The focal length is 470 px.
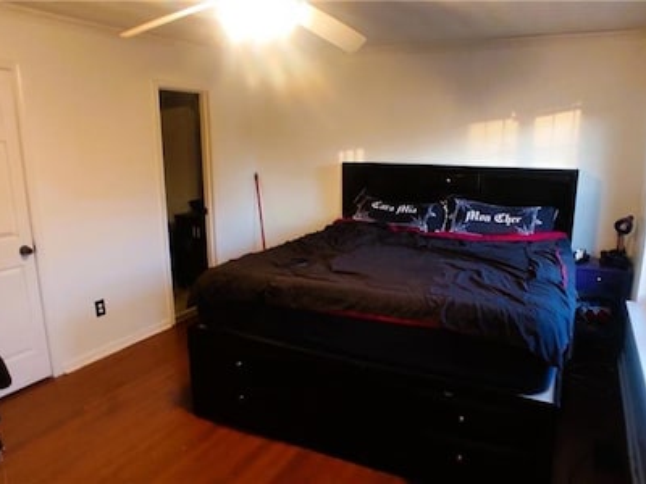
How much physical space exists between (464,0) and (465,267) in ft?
4.73

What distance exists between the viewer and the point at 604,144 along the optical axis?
10.4 ft

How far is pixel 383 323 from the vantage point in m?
2.08

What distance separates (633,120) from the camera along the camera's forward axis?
3.05 metres

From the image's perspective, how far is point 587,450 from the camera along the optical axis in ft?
7.36

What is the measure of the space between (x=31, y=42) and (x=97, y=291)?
5.15 feet

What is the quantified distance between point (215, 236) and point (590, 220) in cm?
303

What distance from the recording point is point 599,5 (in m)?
2.48

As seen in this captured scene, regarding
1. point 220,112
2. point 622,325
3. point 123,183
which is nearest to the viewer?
point 622,325

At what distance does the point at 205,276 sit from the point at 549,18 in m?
2.51

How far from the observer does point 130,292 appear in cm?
363

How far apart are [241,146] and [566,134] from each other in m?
2.69

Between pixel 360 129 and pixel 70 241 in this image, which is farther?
pixel 360 129

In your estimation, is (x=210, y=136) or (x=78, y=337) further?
(x=210, y=136)

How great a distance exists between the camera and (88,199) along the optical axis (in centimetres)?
326

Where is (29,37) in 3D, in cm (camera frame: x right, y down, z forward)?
(-164, -115, 285)

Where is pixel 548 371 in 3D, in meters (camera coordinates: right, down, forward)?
(0.91, 0.53, 1.83)

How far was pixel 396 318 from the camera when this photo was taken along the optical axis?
204 cm

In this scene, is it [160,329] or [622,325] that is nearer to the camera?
[622,325]

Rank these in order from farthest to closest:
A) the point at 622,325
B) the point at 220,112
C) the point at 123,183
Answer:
the point at 220,112 → the point at 123,183 → the point at 622,325

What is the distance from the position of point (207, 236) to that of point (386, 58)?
7.01 ft

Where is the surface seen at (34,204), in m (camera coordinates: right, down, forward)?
(-1.69, -0.23, 2.99)

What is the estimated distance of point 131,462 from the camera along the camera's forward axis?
2.36 meters
